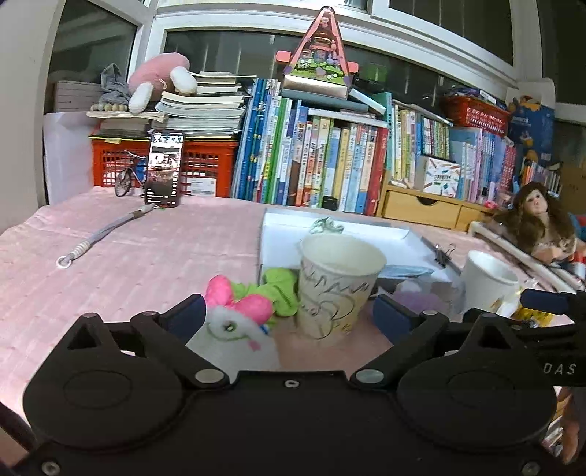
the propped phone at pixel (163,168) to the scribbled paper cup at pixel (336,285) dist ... 467 millimetres
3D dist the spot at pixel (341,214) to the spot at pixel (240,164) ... 271 millimetres
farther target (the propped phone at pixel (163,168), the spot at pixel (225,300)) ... the propped phone at pixel (163,168)
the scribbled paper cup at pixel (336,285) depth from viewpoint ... 201 millimetres
